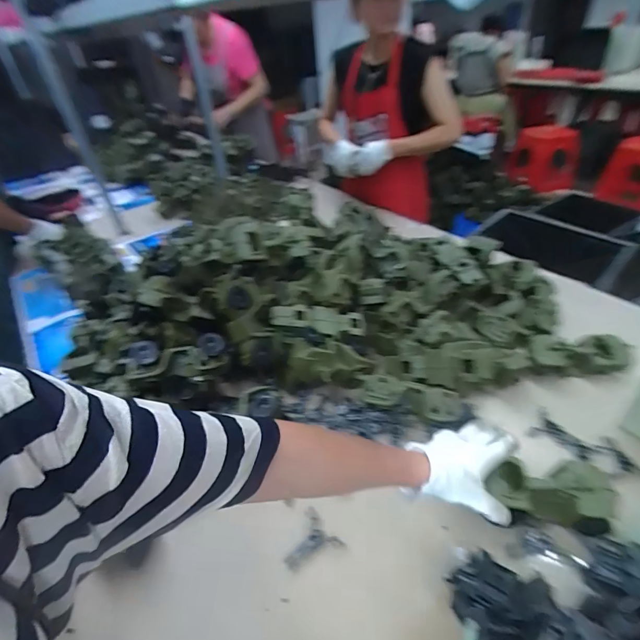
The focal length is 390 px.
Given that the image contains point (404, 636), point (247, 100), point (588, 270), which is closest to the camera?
point (404, 636)

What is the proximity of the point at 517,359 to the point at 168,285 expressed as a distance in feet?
2.245

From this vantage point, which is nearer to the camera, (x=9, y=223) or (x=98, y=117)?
(x=9, y=223)

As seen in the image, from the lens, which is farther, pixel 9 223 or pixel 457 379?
pixel 9 223

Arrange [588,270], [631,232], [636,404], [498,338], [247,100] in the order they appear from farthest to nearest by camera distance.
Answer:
[247,100], [631,232], [588,270], [498,338], [636,404]

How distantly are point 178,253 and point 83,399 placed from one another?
1.958ft

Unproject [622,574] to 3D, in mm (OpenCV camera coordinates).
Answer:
(356, 300, 457)

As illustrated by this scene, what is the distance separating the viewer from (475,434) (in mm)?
544

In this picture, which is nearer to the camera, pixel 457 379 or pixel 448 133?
pixel 457 379

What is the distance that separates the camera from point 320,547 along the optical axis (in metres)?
0.549

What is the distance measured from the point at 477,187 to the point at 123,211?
6.996 feet

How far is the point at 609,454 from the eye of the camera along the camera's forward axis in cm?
61.8

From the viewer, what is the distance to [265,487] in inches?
13.90

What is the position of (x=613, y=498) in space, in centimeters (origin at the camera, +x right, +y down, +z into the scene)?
(38.6, 23.4, 51.0)

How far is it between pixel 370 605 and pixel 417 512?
135 millimetres

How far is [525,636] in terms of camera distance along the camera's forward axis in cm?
40.9

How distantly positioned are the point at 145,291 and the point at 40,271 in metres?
0.750

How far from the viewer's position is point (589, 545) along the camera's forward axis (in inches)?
19.70

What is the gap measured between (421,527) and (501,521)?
0.382 feet

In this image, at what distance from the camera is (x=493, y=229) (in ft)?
4.344

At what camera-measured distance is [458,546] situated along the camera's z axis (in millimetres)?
539

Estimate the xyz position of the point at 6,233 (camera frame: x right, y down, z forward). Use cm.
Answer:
(-99.1, -27.3, 122.5)

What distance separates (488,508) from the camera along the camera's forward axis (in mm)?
484
